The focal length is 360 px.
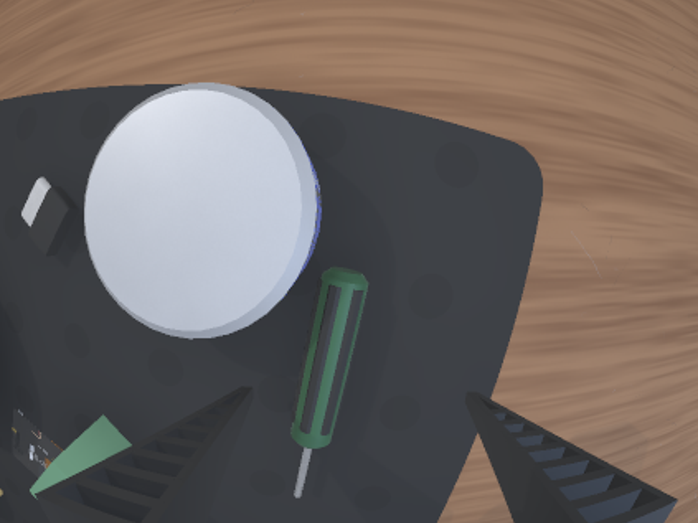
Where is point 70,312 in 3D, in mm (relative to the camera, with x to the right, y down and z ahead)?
(-138, 23, 138)

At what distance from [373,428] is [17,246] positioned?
0.682 feet

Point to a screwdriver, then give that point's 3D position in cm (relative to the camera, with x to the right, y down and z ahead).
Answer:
(327, 360), at (-0.8, 3.5, 12.4)

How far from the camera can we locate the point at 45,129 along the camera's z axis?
12.6 centimetres

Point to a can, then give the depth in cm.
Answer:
[202, 210], 10.0 cm

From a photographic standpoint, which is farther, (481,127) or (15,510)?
(15,510)

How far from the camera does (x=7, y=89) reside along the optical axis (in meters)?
0.122

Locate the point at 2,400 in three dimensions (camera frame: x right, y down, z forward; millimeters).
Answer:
(-230, 87, 143)

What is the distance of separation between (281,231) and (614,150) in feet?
0.524

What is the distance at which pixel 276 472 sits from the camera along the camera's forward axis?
0.150 metres

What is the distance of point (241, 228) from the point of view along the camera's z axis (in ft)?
0.332

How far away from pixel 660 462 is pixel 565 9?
300 mm

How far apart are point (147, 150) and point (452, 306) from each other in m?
0.127

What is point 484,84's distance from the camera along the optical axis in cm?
13.1

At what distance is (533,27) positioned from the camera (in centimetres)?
12.8

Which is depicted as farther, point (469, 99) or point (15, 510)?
point (15, 510)

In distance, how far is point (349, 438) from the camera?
148 mm

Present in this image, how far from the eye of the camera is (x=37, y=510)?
15.5cm
